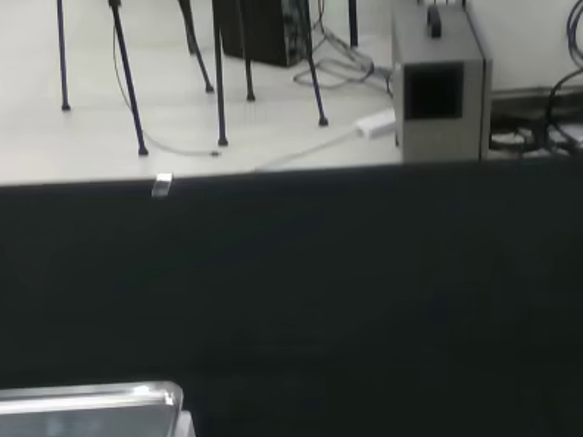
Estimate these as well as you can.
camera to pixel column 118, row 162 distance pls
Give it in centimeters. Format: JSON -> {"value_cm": 261.8}
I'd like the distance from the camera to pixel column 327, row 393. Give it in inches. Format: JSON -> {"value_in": 26.6}
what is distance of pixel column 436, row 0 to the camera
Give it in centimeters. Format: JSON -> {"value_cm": 289.2}
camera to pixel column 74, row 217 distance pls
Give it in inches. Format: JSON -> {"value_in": 36.9}
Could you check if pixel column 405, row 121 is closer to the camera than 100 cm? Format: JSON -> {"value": false}
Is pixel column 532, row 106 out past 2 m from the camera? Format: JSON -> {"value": true}
